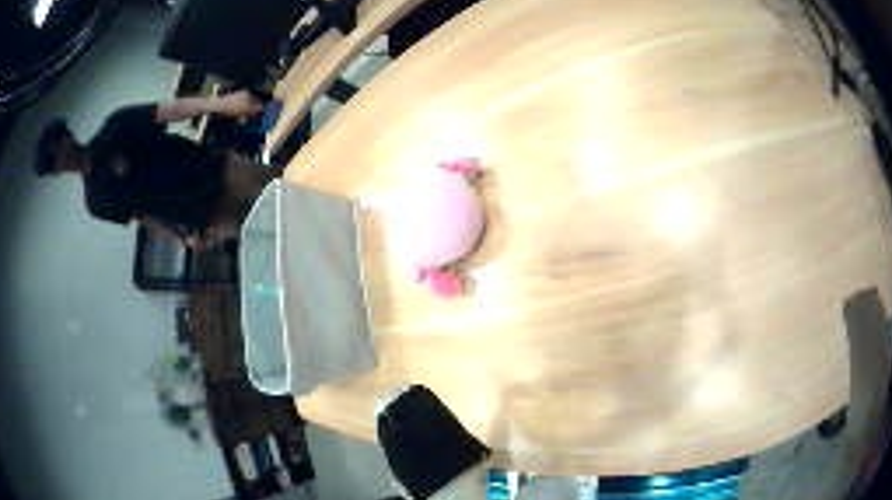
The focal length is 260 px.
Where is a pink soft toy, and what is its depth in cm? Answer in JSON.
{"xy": [439, 211], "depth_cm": 27.6}
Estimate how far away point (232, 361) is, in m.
1.800
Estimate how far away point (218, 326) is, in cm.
177.7
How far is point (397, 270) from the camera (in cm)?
42.5
